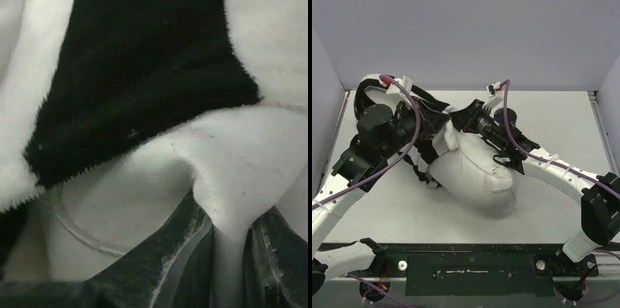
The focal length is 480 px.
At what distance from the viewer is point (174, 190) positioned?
0.148 metres

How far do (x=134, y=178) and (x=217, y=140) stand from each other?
0.033 m

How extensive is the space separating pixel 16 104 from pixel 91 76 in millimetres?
37

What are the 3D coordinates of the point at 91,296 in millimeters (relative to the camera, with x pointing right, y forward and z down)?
(-5, 38, 11)

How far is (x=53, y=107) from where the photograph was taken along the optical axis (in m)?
0.181

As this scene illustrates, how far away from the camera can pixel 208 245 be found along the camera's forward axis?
0.104 metres

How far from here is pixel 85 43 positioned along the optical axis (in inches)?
7.28

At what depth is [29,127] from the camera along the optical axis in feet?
0.609

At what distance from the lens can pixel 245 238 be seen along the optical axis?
107 millimetres

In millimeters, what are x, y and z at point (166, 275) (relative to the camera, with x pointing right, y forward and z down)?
(2, 81, 20)

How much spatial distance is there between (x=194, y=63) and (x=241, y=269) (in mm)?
89

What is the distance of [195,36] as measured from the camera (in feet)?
0.587

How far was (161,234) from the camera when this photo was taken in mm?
104

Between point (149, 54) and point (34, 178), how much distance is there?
0.194 feet

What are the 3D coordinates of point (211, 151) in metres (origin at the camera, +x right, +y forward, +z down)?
(0.017, 0.138, -0.001)

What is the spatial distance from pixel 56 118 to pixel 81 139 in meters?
0.019

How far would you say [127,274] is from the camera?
0.082 m
